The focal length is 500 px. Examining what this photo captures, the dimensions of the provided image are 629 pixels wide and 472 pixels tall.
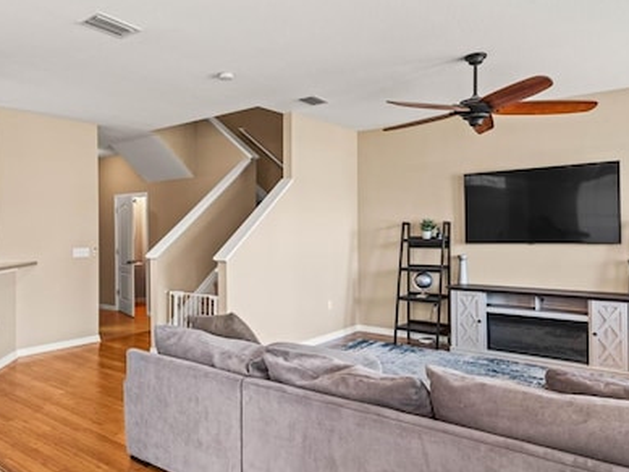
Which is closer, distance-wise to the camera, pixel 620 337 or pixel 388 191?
pixel 620 337

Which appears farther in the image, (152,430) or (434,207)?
(434,207)

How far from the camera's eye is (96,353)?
5.36 metres

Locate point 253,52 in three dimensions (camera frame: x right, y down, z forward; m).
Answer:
(-0.48, -1.40, 3.80)

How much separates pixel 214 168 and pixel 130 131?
146 centimetres

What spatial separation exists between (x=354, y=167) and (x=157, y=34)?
13.5 feet

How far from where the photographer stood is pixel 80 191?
575cm

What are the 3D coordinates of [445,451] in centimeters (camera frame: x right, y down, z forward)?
(45, 76, 184)

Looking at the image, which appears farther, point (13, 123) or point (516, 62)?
point (13, 123)

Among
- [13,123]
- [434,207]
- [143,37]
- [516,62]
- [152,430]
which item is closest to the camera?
[152,430]

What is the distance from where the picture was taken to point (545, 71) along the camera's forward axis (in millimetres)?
4632

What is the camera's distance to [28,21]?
303cm

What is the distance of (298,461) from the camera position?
2182 millimetres

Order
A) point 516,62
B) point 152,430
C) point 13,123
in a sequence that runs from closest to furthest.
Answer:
point 152,430, point 516,62, point 13,123

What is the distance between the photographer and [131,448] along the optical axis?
9.44ft

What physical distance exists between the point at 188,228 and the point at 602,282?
4456 mm

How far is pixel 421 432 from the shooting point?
190 centimetres

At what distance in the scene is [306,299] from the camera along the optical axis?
6207 mm

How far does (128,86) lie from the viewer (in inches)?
177

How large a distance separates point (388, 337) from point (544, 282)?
1.95 metres

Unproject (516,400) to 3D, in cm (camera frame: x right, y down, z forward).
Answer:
(68, 56, 183)

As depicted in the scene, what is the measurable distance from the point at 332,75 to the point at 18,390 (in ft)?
12.7

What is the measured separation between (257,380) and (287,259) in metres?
3.56
